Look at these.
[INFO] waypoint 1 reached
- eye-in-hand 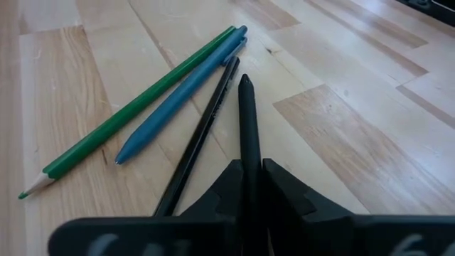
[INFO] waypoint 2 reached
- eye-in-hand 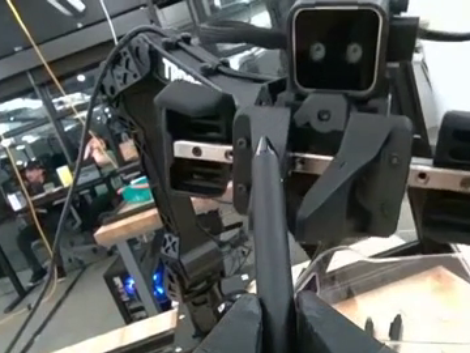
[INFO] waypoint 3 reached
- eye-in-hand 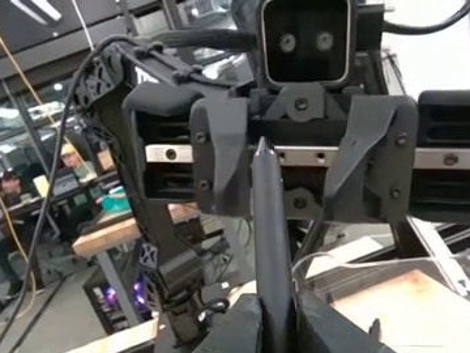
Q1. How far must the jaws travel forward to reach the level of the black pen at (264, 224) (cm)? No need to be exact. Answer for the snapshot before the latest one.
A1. The fingertips would draw even with the black pen at (264, 224) after a forward move of 2 cm.

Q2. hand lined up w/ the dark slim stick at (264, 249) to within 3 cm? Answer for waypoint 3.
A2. Yes

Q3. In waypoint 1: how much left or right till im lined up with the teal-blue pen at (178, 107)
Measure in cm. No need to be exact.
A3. The side-to-side move that centers the gripper on the teal-blue pen at (178, 107) is 4 cm left.

